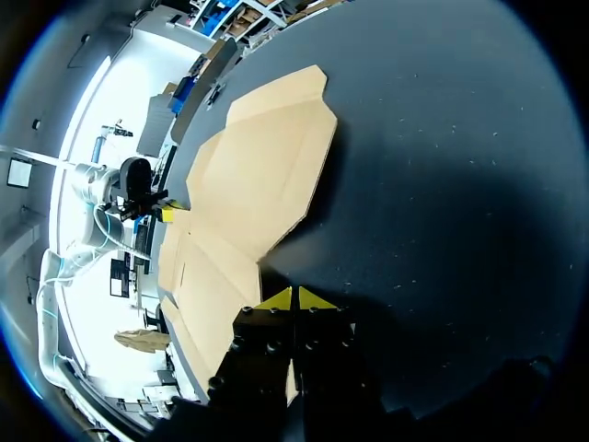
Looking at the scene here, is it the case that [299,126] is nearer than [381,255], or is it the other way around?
[381,255]

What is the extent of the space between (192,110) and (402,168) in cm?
192.1

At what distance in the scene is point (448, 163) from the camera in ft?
0.221

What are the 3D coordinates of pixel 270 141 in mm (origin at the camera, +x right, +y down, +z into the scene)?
(-24, -72, 164)

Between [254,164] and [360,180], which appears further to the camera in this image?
[254,164]

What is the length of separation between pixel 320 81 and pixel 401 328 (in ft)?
0.607

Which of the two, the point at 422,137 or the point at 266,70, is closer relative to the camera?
the point at 422,137

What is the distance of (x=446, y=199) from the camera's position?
6.7 cm

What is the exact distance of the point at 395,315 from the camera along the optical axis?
72mm

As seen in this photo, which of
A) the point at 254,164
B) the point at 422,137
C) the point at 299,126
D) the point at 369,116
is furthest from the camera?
the point at 254,164

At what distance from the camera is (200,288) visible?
212 millimetres

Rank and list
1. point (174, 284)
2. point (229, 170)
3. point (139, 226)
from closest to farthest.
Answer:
point (229, 170)
point (174, 284)
point (139, 226)

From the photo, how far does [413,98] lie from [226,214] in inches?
7.15

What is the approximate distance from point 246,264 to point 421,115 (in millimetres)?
157

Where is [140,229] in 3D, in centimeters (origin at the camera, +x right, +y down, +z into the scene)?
(-115.5, 6.2, 109.2)

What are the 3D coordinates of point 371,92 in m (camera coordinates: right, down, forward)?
(0.050, -0.087, 0.103)

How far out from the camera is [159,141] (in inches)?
83.79

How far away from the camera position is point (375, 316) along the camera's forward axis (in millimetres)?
78

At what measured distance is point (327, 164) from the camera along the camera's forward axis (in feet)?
0.384

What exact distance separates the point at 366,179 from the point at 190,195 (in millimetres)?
261

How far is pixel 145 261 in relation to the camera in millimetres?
1077

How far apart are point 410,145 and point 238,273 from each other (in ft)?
0.499

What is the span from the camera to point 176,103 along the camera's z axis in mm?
1536
